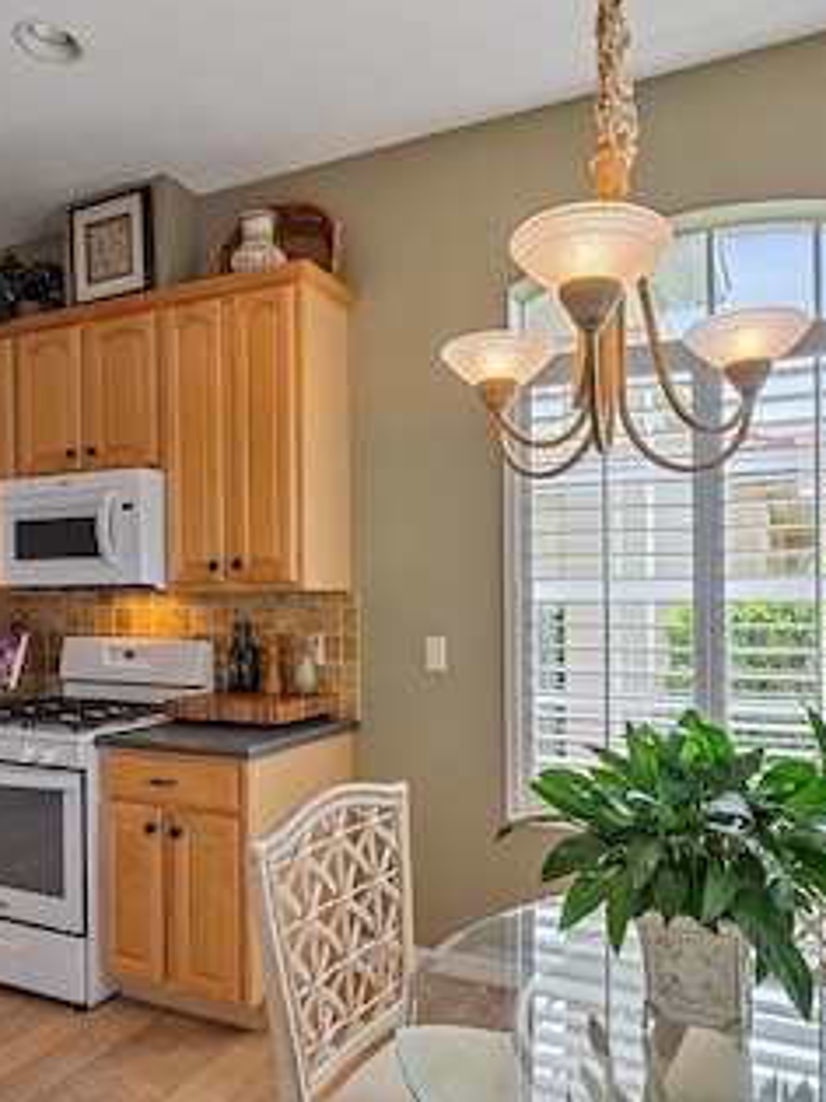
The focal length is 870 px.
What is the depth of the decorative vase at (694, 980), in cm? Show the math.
Opposite edges: (684, 917), (684, 1026)
Actual size ~ 15.8 cm
Size in the image = 1026 - 917 = 109 px
Depth = focal length * actual size / size in the image = 870 * 15.8 / 109 = 126.1 cm
